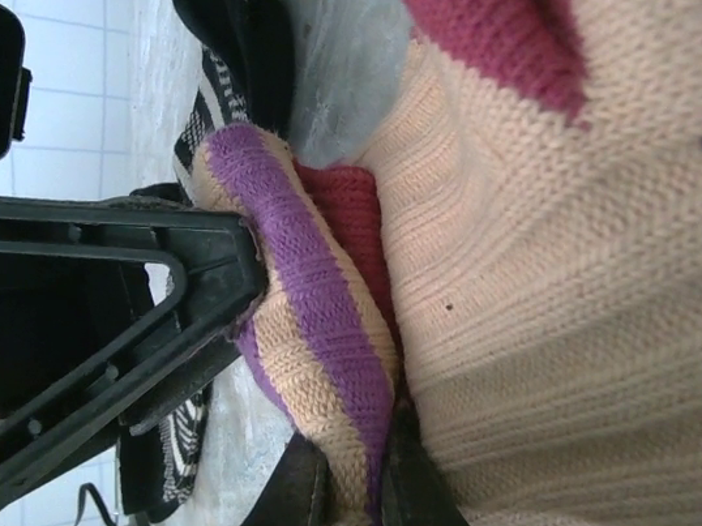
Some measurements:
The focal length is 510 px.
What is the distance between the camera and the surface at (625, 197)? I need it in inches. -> 2.5 inches.
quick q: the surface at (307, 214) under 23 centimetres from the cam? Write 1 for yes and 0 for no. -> 1
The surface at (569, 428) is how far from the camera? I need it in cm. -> Roughly 7.2 centimetres from the viewpoint.
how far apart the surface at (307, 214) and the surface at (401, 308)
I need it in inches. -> I get 1.0 inches.
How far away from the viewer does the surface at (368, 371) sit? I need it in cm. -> 8.7 centimetres from the camera.
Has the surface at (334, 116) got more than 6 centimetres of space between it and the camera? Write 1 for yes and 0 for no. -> 1
